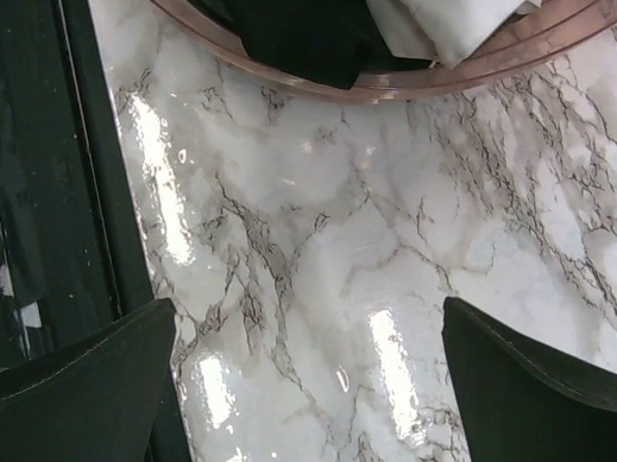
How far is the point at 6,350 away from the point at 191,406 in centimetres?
12.9

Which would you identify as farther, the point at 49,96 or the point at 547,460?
the point at 49,96

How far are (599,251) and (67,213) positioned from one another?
14.89 inches

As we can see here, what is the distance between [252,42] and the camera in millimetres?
208

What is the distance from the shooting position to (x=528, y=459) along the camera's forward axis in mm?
84

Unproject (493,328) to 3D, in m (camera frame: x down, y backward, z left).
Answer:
(0.024, -0.111, -0.045)

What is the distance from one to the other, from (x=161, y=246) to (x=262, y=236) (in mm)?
70

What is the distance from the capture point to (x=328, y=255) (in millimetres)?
324

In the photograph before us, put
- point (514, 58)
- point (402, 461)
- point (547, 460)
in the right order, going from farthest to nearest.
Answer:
point (402, 461)
point (514, 58)
point (547, 460)

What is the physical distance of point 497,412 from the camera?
101 millimetres

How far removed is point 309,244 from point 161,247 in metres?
0.102

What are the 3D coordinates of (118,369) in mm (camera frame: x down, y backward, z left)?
(32, -108, 44)

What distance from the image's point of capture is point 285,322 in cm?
31.8

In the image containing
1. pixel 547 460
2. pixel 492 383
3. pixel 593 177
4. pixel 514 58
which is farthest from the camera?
pixel 593 177

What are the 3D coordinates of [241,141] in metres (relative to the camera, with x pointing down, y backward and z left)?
(-0.063, -0.334, 0.047)

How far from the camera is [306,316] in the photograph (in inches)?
12.55

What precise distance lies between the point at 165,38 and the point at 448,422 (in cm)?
33.6

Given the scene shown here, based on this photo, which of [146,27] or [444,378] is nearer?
[444,378]

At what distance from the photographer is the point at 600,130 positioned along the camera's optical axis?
13.32 inches

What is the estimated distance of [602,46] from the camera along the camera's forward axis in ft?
1.137

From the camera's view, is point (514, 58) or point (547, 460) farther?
point (514, 58)

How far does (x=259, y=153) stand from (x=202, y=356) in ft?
0.477

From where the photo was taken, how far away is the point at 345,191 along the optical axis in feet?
1.083
